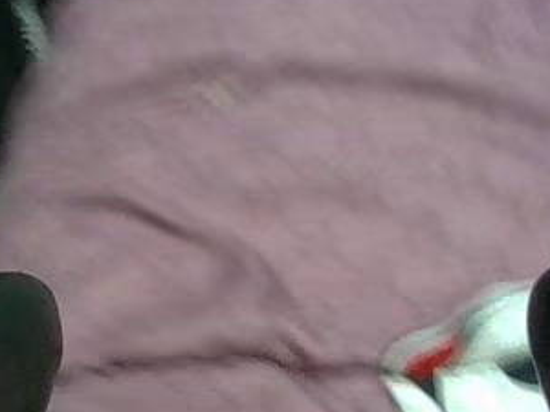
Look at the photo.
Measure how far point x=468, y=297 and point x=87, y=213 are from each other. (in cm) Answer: 12.8 cm.
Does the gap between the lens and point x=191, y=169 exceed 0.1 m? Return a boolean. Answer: True
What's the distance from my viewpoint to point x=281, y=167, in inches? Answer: 10.2 in.
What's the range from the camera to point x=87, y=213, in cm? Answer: 25.3 cm.
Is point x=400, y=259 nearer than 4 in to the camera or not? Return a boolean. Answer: False
